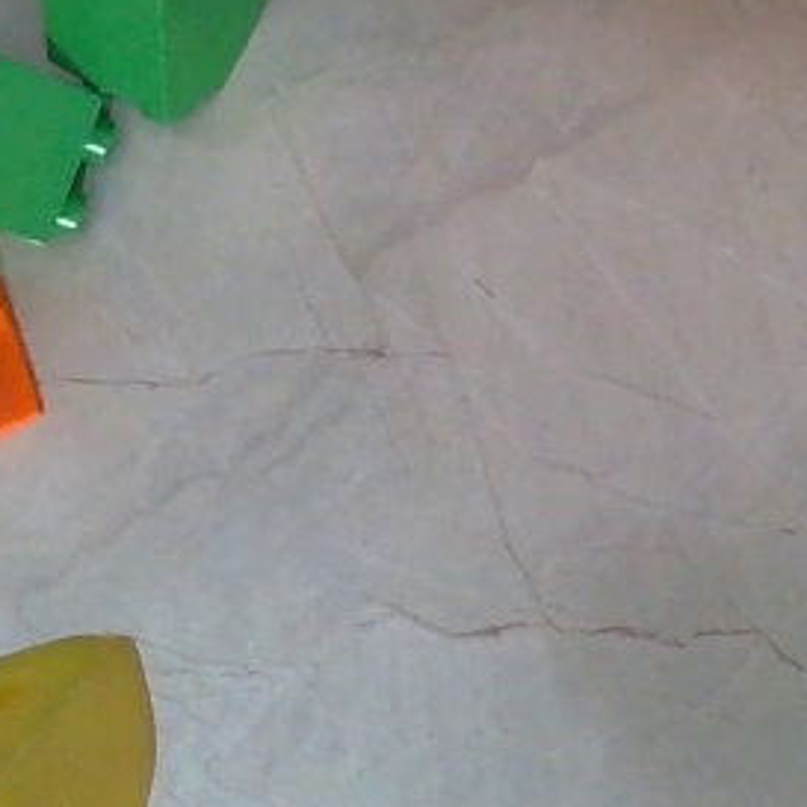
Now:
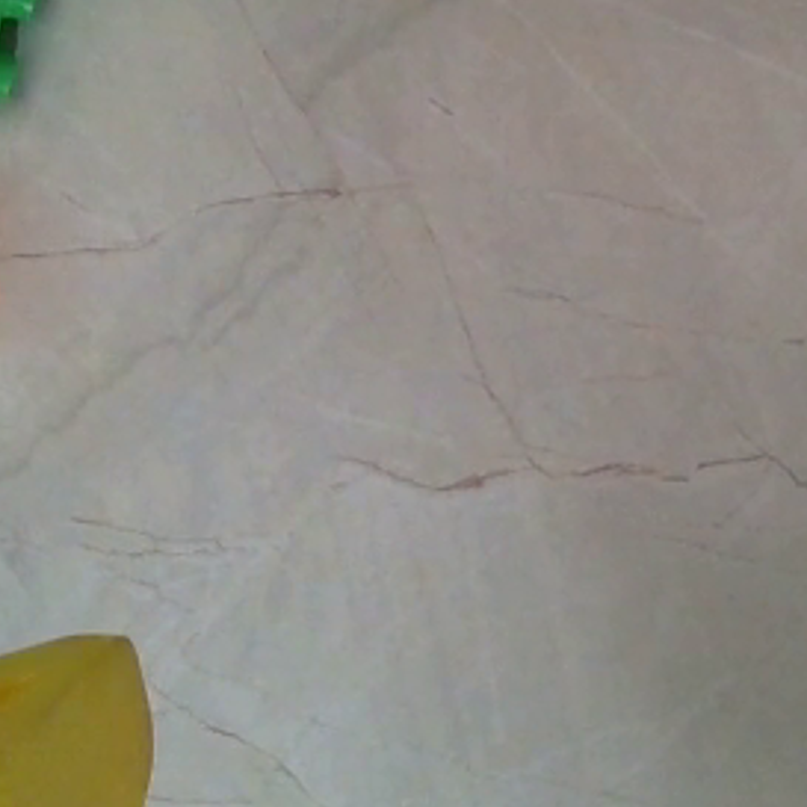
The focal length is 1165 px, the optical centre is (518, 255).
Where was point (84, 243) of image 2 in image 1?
[136, 375]
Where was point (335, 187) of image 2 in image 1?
[380, 349]
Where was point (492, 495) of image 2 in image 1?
[506, 645]
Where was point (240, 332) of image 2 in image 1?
[281, 473]
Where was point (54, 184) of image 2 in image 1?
[111, 317]
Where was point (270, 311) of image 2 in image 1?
[311, 457]
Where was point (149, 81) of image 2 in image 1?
[210, 231]
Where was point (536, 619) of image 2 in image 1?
[540, 762]
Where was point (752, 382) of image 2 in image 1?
[747, 564]
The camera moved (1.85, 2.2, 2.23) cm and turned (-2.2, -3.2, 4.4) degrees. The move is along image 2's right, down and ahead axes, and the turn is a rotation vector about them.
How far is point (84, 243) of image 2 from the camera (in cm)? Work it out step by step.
Same point in image 1: (136, 375)
Lens distortion: small
Corrected for the turn = (136, 375) rotated by (2.2, 3.2, -4.4) degrees = (216, 354)
Parallax in x = 216 - 84 = 132 px
Pixels from centre = 216 - 518 = -302 px
Depth = (focal length * move right - pixels from centre * move ahead) / parallax = (1165 * 1.85 - (-302) * 2.23) / 132 = (2155.25 - (-673.46)) / 132 = 2828.71 / 132 = 21.4 cm
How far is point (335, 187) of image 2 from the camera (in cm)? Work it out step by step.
Same point in image 1: (380, 349)
Lens distortion: small
Corrected for the turn = (380, 349) rotated by (2.2, 3.2, -4.4) degrees = (452, 312)
Parallax in y = 312 - 187 = 125 px
Pixels from centre = 312 - 255 = 57 px
Depth = (focal length * move down - pixels from centre * move ahead) / parallax = (1165 * 2.2 - 57 * 2.23) / 125 = (2563 - 127.11) / 125 = 2435.89 / 125 = 19.5 cm
